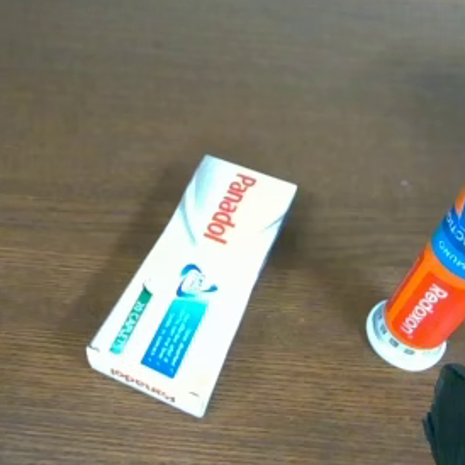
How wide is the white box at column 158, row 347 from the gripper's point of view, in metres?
Roughly 0.046 m.
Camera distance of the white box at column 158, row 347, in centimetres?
Roughly 21.4 cm.
